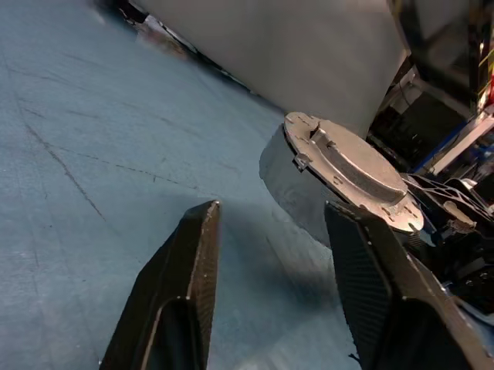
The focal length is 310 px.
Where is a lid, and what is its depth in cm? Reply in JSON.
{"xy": [351, 165], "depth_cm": 15.9}
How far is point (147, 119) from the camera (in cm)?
24.4
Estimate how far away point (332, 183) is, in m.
0.148
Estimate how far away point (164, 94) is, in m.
0.317
